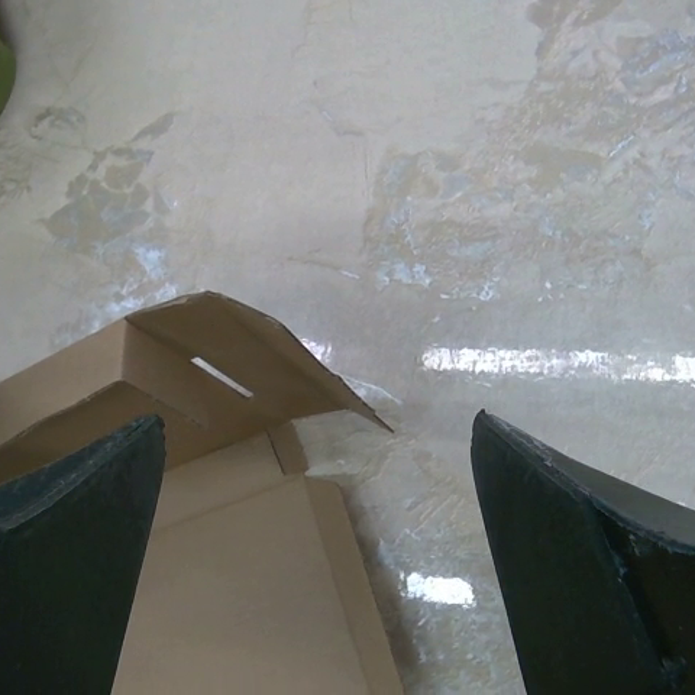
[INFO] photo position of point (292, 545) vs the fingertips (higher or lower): lower
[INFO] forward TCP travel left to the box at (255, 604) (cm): 0.9
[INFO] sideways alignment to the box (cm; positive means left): 3.3
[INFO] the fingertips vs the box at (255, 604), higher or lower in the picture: higher
